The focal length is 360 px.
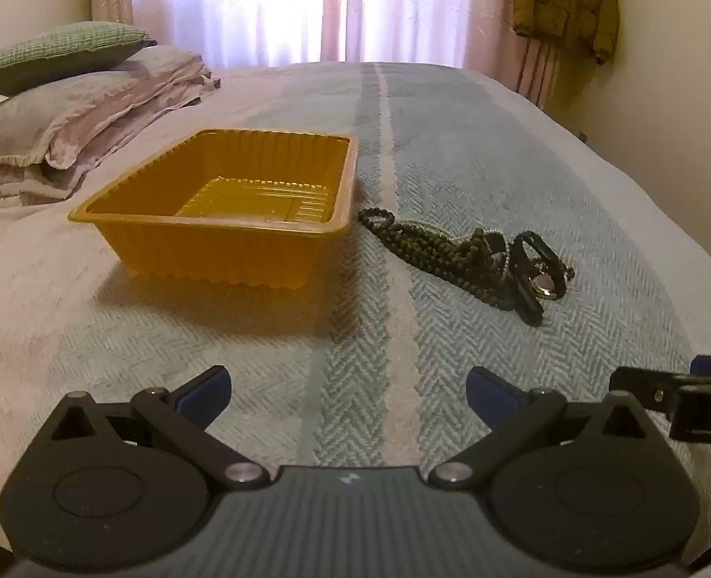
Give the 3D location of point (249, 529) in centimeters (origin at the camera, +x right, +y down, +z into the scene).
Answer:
(-1.6, 3.8, 4.5)

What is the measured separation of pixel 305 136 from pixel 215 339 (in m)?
0.263

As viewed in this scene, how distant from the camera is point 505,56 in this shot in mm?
1598

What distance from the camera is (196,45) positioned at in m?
1.526

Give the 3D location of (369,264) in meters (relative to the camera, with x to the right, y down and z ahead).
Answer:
(0.012, -0.022, 0.320)

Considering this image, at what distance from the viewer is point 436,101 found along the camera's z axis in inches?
31.29

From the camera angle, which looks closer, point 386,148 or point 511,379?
point 511,379

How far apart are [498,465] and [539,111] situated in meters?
1.113

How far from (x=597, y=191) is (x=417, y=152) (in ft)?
1.018

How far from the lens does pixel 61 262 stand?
28.1 cm

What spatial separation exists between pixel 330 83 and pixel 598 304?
0.923m

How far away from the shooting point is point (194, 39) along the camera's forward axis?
149.7cm

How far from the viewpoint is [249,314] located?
256mm

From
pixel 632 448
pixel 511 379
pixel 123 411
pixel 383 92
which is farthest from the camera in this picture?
pixel 383 92

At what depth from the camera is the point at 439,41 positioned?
156.7 centimetres

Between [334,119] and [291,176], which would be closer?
[291,176]

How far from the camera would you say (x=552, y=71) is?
1.557 m

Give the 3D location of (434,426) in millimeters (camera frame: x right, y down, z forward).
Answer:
(50, 87, 212)

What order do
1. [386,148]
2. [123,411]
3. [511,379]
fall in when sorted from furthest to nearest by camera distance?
[386,148] > [511,379] > [123,411]

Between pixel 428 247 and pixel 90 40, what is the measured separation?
31.25 inches

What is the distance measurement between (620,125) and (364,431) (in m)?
2.039

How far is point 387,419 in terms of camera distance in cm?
21.3

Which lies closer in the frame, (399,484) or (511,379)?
(399,484)
